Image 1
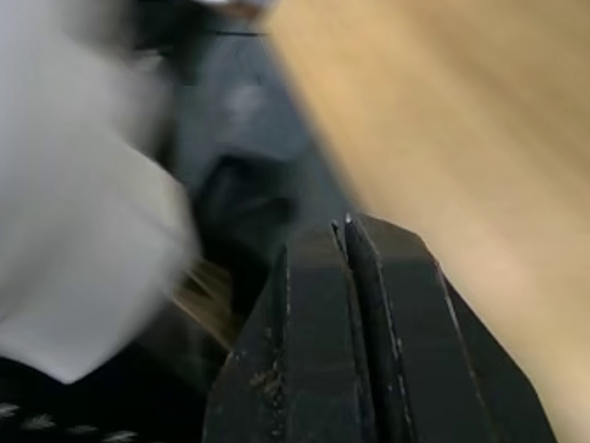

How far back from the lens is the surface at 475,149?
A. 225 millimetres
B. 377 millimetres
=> B
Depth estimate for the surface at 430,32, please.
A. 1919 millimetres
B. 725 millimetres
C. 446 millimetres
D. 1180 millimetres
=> C
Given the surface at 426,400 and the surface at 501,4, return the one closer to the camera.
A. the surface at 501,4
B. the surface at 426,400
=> B
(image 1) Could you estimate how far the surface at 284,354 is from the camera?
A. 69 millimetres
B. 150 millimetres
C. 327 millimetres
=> A
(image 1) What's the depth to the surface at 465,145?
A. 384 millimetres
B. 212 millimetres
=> A
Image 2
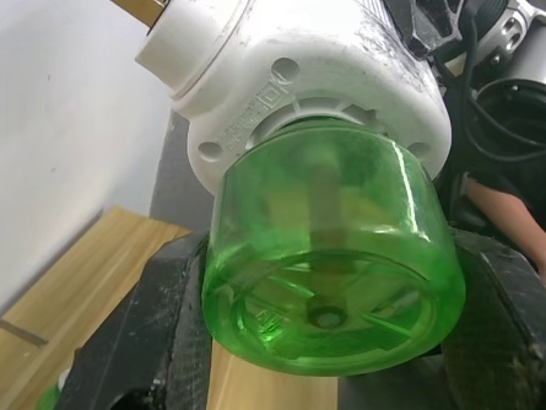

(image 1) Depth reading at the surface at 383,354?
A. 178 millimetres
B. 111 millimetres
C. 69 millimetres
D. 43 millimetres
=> C
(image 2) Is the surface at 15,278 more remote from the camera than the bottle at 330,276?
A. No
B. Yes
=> B
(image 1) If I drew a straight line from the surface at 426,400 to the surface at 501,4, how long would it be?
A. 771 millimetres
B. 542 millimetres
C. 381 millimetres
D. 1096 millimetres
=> C
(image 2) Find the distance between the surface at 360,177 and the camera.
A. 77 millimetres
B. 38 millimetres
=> A
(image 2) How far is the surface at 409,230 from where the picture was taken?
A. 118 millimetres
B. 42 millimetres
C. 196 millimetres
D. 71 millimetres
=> D
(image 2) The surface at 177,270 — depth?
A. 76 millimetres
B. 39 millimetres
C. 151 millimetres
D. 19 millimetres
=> A
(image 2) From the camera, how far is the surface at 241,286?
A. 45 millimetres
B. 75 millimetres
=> B
